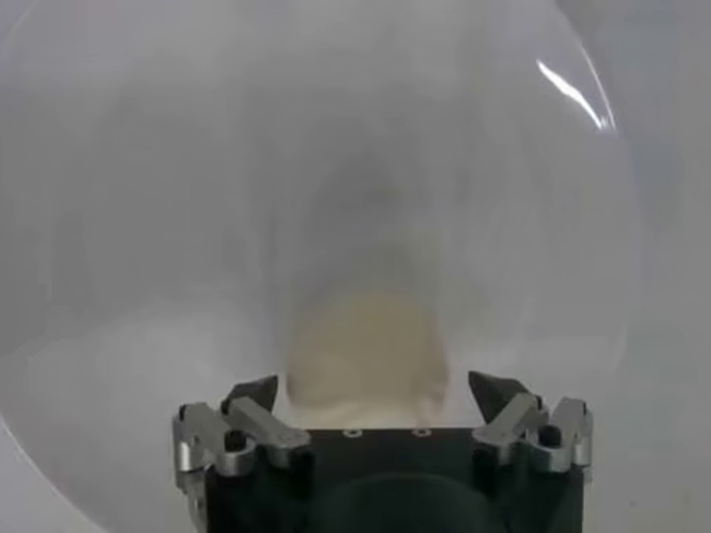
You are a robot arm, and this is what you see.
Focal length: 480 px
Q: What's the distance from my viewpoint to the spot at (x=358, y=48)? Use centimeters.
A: 22.7 cm
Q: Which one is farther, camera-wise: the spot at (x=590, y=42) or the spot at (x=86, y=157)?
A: the spot at (x=590, y=42)
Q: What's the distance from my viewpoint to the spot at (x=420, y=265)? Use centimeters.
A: 24.3 cm
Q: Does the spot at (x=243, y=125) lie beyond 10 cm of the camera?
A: yes
